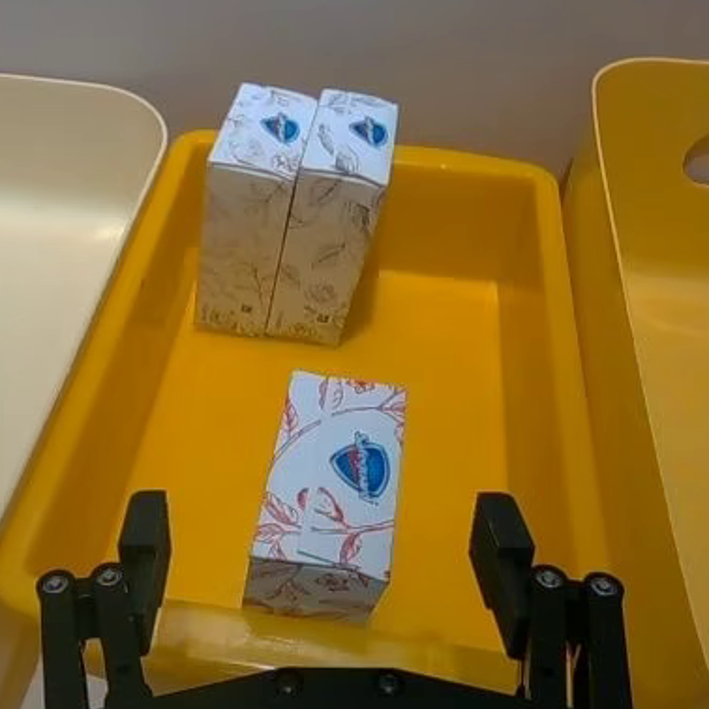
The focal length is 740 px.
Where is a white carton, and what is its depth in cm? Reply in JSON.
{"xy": [256, 156], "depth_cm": 28.6}
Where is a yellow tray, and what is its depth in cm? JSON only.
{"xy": [464, 310], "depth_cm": 37.7}
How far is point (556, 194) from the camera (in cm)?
32.8
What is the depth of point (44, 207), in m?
0.41
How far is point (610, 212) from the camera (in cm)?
25.0
